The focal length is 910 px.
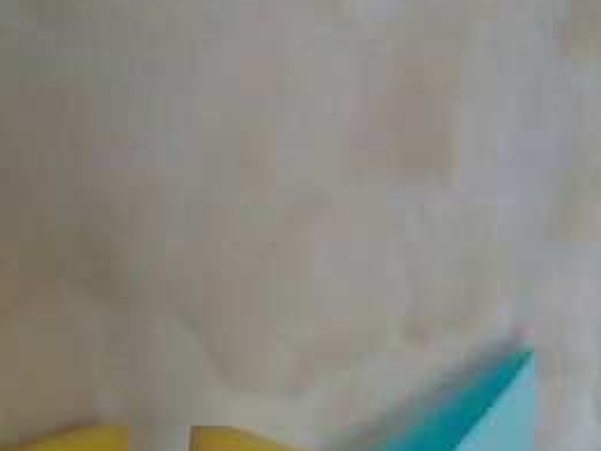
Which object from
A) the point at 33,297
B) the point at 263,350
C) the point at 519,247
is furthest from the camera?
the point at 519,247

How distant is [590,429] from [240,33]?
13.0 cm

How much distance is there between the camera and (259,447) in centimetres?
8.6

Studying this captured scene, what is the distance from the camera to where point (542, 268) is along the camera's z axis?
6.18 inches

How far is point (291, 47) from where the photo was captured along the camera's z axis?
98 mm

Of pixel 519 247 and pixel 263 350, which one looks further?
pixel 519 247

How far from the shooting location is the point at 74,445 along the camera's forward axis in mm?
83

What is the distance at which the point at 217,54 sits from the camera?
90 mm

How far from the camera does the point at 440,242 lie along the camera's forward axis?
132 millimetres

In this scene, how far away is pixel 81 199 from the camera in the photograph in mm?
83

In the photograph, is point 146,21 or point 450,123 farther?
point 450,123

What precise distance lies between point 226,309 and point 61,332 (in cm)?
2.2

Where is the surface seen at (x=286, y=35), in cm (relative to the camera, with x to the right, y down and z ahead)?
(-0.2, -2.0, 9.7)

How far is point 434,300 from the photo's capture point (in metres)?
0.14

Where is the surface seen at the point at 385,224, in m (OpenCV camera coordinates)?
(0.011, 0.000, 0.121)

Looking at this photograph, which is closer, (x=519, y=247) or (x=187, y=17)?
(x=187, y=17)

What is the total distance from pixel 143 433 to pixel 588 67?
0.312 feet

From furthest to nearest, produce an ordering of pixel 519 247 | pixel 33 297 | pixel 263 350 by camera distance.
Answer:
pixel 519 247 → pixel 263 350 → pixel 33 297

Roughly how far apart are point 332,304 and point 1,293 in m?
0.05

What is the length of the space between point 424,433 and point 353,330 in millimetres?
29

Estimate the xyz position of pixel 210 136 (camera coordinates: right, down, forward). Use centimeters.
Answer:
(-0.9, -0.9, 9.3)

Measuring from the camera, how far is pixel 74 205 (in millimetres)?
82

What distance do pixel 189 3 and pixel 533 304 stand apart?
0.09 meters
